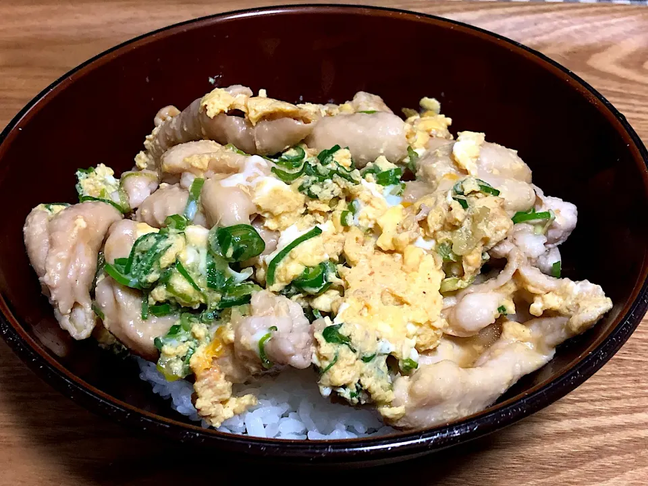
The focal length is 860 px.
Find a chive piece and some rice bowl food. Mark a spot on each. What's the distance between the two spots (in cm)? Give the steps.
Chive piece: at (287, 251), depth ≈ 20.4 cm
Rice bowl food: at (316, 267), depth ≈ 20.4 cm
Offset across the image ≈ 0.8 cm
Depth offset = 20.4 - 20.4 = 0.0 cm
Total distance = √(offset across the image² + depth offset²) = √(0.8² + 0.0²) = 0.8 cm
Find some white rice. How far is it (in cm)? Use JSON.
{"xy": [277, 408], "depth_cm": 21.5}
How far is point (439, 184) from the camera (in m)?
0.218
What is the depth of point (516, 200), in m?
0.215
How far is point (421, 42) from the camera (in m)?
0.258
